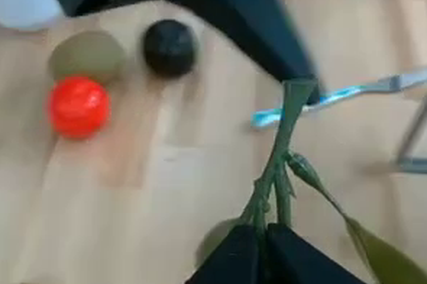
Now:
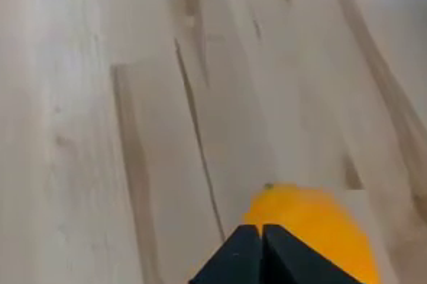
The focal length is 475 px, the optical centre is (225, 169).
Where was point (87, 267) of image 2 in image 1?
out of view
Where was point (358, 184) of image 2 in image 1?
out of view
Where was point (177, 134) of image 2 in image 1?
out of view
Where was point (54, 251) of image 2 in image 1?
out of view
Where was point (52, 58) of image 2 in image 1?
[141, 264]
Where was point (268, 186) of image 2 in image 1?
out of view
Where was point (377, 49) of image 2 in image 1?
out of view
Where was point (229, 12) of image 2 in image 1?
hidden
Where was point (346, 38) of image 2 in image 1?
out of view
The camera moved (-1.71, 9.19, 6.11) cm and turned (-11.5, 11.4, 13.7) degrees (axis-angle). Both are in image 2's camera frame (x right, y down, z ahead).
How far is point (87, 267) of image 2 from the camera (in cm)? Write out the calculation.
Match in image 1: out of view, so can't triangulate
Depth by eye ~ 24.2 cm
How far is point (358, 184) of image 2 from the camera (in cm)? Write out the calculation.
Match in image 1: out of view, so can't triangulate
Depth by eye ~ 27.3 cm
